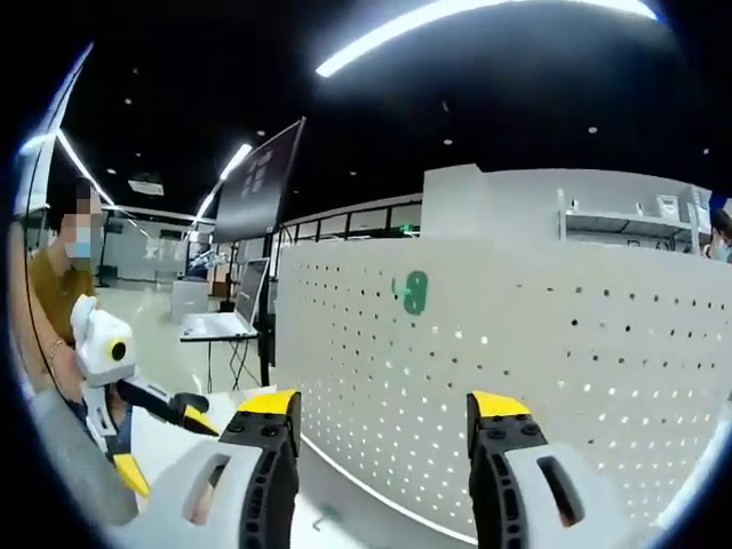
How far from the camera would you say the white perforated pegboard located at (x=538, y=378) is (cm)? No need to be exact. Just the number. 16
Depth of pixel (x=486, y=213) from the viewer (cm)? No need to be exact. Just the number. 256
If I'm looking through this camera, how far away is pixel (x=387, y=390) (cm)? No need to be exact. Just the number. 26
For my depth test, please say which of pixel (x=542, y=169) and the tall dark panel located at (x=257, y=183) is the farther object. pixel (x=542, y=169)
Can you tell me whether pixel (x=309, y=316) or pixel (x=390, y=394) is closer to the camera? pixel (x=390, y=394)
